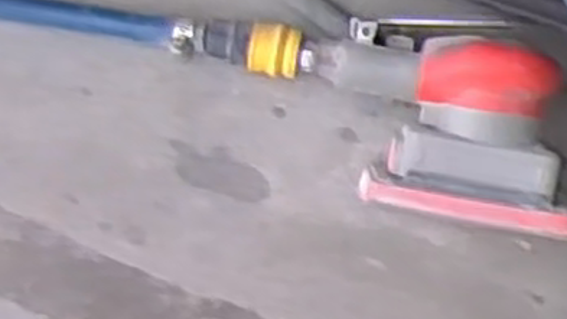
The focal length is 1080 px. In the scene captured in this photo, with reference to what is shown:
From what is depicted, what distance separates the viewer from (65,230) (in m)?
0.541

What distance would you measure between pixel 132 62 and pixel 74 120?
4.0cm

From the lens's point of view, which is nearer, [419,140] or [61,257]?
[419,140]

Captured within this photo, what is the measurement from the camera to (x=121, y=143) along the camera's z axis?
53.5 cm

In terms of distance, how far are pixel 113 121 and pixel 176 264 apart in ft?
0.258

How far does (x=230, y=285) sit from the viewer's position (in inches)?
21.78

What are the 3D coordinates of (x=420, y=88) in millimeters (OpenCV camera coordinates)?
(62, -32, 484)

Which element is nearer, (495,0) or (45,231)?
(495,0)

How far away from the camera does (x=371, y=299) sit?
21.76 inches

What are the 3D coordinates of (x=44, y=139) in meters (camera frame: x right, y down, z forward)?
(-0.117, -0.010, 0.533)

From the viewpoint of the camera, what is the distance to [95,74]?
0.538 meters

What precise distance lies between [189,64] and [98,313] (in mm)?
132

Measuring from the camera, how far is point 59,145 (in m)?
0.532

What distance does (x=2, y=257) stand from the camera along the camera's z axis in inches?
21.42

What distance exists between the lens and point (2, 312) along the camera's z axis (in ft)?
1.774

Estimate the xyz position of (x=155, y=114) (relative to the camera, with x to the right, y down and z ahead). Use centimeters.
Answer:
(-6.4, -2.2, 54.2)

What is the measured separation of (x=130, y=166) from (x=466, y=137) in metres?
0.166

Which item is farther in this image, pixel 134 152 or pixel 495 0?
pixel 134 152

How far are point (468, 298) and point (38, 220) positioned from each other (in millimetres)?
222

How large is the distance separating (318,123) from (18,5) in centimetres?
15.7

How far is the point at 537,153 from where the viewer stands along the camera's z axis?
0.480 metres
